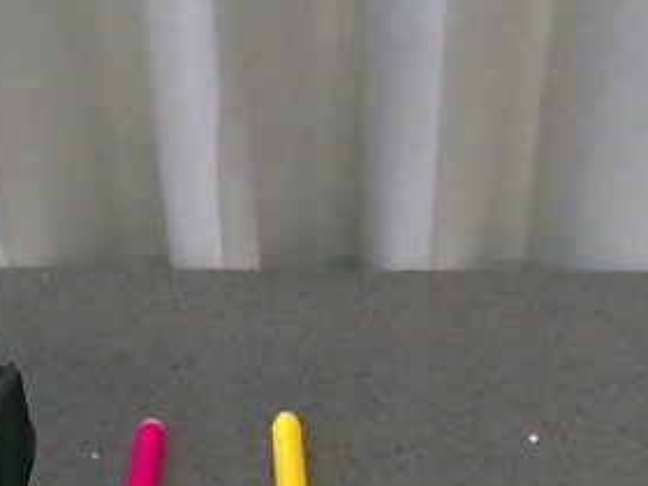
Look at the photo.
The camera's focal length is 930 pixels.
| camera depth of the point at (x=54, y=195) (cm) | 66.3 |
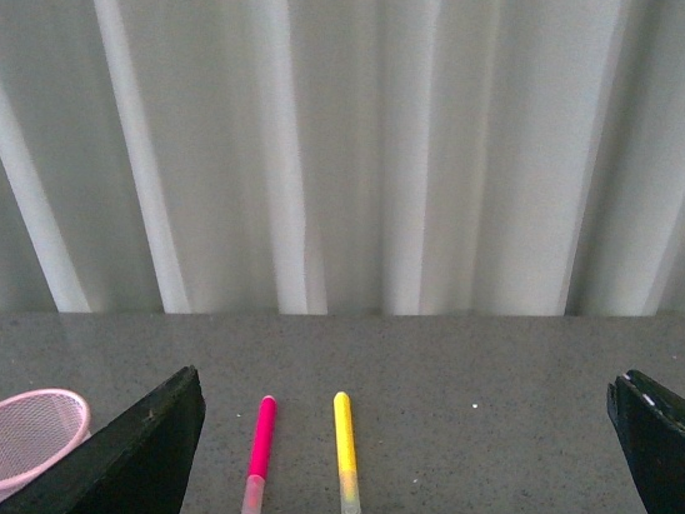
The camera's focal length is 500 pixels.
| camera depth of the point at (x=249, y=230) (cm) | 66.5 |
